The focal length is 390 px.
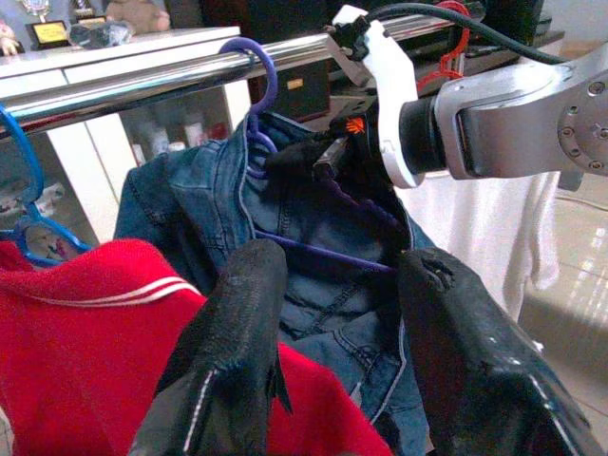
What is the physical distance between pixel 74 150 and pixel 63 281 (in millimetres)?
622

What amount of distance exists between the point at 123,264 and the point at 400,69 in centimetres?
19.2

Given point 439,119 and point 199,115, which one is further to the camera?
point 199,115

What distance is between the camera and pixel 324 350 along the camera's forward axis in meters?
0.26

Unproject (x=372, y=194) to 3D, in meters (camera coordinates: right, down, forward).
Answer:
(0.046, -0.024, 0.275)

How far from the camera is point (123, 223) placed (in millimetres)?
328

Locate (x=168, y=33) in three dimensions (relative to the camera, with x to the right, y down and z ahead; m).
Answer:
(-0.307, -0.427, 0.850)

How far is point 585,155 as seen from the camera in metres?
0.19

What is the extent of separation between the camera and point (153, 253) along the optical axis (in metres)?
0.20

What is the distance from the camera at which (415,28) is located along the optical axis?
368 mm

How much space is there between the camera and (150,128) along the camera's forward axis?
0.89m

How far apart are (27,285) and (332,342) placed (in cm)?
18.7

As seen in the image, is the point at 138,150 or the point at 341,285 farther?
the point at 138,150

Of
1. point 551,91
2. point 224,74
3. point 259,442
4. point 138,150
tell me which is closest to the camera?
point 259,442

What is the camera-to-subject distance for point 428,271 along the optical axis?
8.0 centimetres

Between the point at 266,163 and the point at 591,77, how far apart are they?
202mm

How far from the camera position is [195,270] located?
12.82 inches
